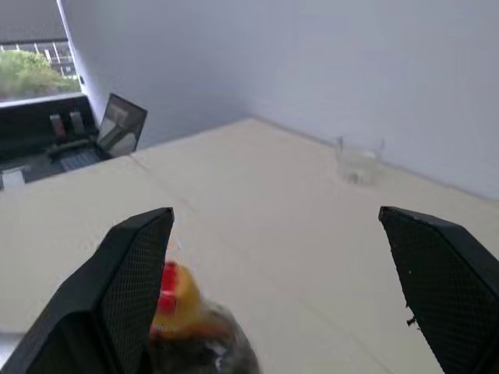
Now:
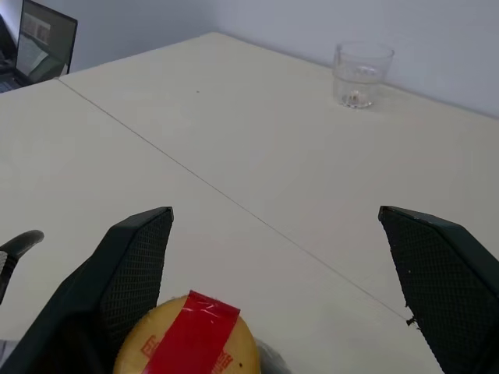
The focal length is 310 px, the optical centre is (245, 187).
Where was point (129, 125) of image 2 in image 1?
[176, 194]
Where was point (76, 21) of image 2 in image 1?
[145, 111]
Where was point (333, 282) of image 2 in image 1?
[309, 318]
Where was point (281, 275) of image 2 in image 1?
[272, 310]
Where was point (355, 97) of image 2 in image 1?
[355, 175]
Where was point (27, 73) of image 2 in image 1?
[107, 149]
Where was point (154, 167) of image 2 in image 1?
[191, 226]
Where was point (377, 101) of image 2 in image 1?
[378, 179]
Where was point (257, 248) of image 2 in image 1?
[257, 289]
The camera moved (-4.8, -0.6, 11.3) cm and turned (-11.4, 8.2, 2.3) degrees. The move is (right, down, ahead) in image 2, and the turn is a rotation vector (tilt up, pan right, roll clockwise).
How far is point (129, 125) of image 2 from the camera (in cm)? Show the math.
In image 1: (176, 194)
Lens distortion: small
With the camera's turn undone = (176, 194) rotated by (11.4, -8.2, -2.3) degrees = (125, 134)
Parallax in y = 134 - 125 = 9 px, too small to triangulate
Depth by eye: about 43.3 cm
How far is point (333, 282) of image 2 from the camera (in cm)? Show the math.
In image 1: (309, 318)
Lens distortion: small
With the camera's turn undone = (309, 318) rotated by (11.4, -8.2, -2.3) degrees = (265, 247)
Parallax in x = 265 - 333 = -68 px
Pixels from centre = 265 - 245 = 20 px
Depth = (focal length * move right - pixels from centre * move ahead) / parallax = (310 * (-4.8) - 20 * 11.3) / (-68) = (-1488 - 226) / (-68) = -1714 / (-68) = 25.2 cm
